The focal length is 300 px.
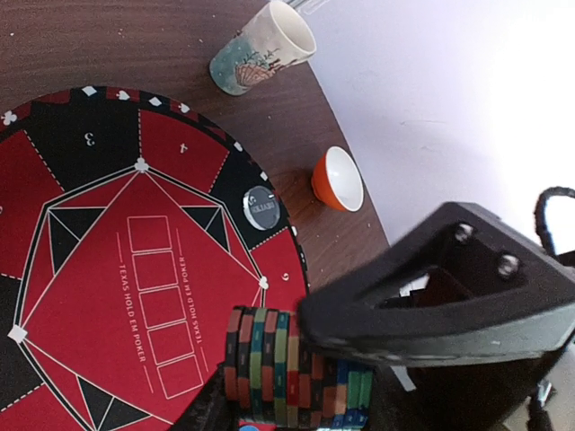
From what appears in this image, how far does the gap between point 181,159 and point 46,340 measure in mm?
242

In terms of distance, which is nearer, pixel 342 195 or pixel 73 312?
pixel 73 312

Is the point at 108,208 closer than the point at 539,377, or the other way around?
the point at 539,377

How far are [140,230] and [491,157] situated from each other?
0.69 meters

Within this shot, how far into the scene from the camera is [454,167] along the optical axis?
636 mm

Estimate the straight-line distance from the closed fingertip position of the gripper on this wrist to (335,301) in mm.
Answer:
39

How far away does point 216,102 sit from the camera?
396mm

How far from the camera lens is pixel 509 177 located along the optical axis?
57.0 centimetres

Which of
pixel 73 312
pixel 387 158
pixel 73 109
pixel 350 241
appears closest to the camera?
pixel 73 312

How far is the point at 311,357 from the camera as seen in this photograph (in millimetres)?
78

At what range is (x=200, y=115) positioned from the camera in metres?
0.37

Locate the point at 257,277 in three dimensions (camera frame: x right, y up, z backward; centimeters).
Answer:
(-5.0, -6.8, -38.0)

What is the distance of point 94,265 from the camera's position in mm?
230

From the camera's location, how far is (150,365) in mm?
245

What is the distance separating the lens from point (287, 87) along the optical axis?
0.55 m

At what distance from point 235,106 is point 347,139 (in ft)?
1.28

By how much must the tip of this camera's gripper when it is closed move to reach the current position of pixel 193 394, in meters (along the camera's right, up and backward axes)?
(-0.108, -0.125, -0.175)

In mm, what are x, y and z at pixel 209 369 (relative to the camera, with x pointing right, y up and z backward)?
(-93, -156, -292)

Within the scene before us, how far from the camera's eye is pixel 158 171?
303 millimetres

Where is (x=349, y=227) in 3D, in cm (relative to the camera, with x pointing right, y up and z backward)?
(10.5, -0.6, -59.7)

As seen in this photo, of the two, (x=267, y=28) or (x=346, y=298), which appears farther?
(x=267, y=28)

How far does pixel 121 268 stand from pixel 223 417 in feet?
0.76

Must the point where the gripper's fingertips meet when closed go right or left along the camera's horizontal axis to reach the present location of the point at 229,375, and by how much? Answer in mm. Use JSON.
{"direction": "left", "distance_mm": 19}

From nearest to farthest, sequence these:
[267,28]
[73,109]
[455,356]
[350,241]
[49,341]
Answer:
[455,356] < [49,341] < [73,109] < [267,28] < [350,241]

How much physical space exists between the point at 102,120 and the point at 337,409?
32.5 centimetres

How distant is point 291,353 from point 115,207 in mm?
254

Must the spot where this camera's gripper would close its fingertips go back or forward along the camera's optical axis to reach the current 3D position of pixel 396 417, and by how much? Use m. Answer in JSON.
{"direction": "back", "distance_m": 0.032}
